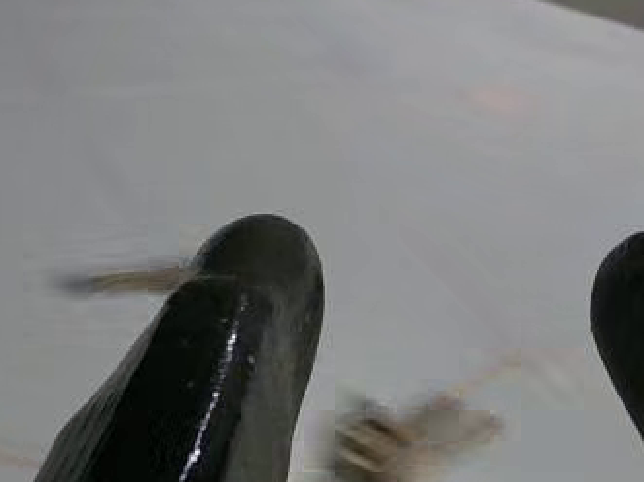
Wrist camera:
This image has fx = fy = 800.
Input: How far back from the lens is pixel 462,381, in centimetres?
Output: Pixel 462,381 sits about 25.4 cm away.
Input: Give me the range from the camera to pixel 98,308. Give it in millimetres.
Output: The camera is 252 mm from pixel 98,308.
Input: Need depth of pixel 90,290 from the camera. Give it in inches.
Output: Its depth is about 10.2 in.
